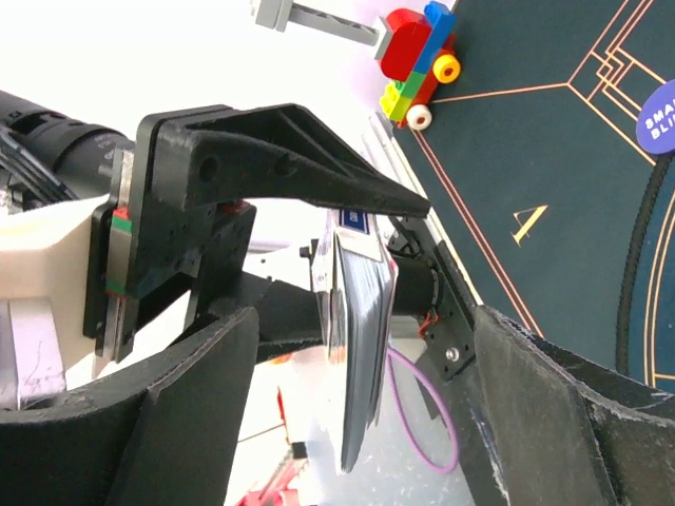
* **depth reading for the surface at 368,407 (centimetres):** 14.4
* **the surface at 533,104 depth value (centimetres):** 39.1
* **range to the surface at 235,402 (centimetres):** 12.3
